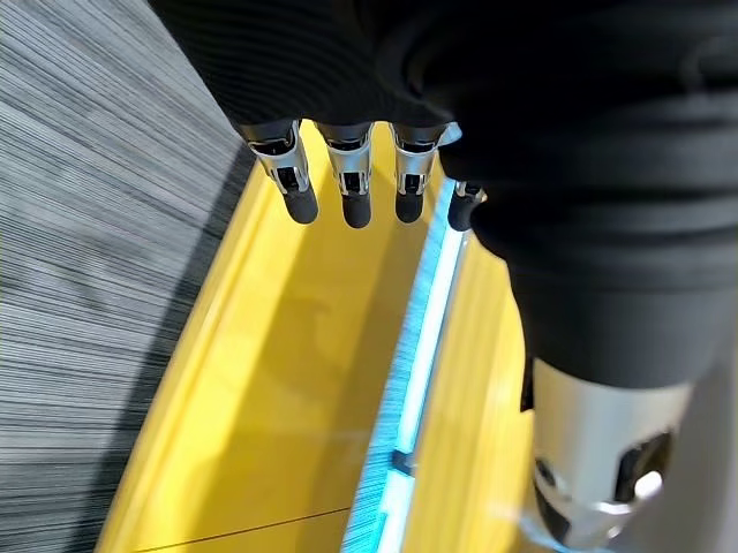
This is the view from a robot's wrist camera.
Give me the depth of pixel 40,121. Roughly 457 mm.
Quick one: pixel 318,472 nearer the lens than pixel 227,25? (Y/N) N.
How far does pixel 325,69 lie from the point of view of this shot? Roughly 74 mm.
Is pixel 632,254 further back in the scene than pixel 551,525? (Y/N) N.
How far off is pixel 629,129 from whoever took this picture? Roughly 44 mm.
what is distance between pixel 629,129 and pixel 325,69 Roughly 57 mm.
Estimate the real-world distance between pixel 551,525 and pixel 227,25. Roughly 119 mm.
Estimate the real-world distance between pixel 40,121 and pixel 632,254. Roughly 654 mm.
